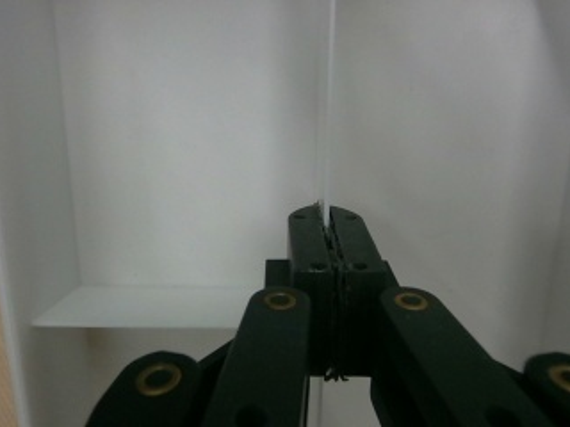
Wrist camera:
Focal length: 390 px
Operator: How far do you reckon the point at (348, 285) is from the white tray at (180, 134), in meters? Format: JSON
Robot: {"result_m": 0.118}
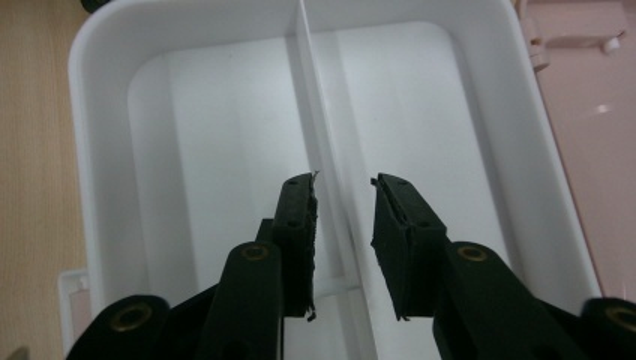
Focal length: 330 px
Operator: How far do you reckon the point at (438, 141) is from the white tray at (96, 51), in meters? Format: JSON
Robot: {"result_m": 0.138}
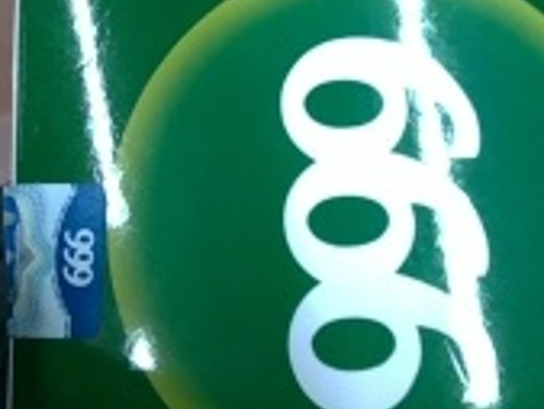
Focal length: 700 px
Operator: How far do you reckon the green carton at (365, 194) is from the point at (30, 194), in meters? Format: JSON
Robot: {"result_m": 0.035}
